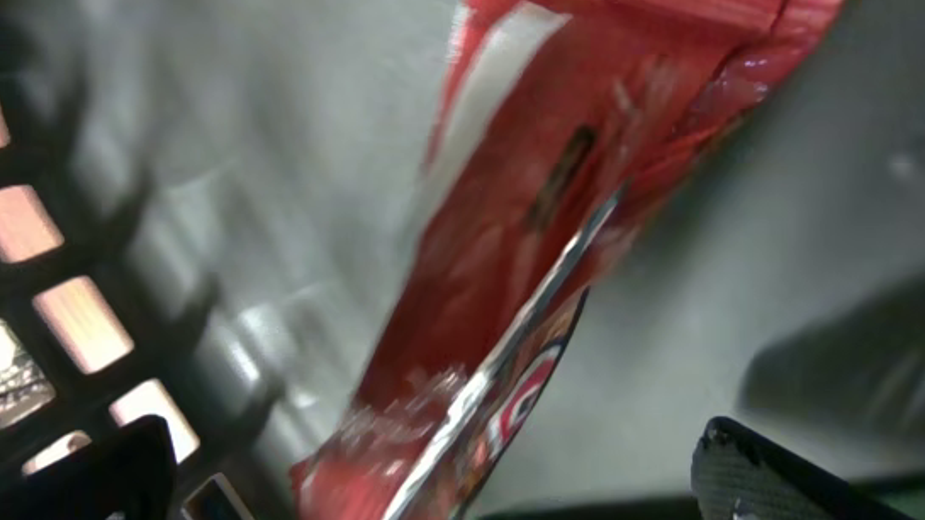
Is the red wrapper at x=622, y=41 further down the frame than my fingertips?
no
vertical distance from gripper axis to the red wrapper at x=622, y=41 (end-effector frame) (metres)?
up: 0.066
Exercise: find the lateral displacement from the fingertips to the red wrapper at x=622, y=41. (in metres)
right: 0.024
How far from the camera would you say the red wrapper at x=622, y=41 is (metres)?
0.067
